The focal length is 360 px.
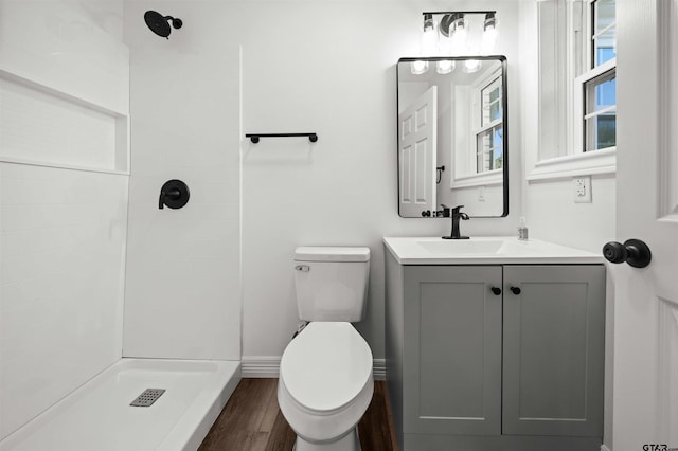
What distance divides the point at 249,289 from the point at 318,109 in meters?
1.09

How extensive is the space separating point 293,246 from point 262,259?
0.65 ft

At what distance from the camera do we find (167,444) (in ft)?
4.46

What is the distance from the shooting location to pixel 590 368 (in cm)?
134

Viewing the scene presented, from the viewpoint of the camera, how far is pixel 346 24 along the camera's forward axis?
6.61 feet

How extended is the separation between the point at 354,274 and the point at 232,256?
72cm

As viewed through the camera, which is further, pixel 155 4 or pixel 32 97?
pixel 155 4

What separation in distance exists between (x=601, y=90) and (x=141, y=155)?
2.29 m

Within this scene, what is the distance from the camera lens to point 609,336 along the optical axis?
1.32 meters

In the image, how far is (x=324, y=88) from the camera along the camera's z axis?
6.66 feet

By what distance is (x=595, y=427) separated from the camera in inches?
53.4

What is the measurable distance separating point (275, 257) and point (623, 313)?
63.0 inches

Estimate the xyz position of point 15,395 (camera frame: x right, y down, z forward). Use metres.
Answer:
(-1.26, 0.66, 1.42)

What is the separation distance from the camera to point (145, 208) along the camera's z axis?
2.06 metres

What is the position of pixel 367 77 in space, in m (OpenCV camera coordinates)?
(0.16, -0.82, 2.03)

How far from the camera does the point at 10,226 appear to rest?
1.39m

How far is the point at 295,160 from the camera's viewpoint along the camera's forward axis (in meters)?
2.04

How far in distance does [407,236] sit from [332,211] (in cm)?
45

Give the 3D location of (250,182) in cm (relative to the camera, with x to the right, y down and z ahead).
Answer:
(-50, -24, 205)

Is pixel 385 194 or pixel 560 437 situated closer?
pixel 560 437

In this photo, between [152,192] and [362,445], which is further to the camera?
[152,192]
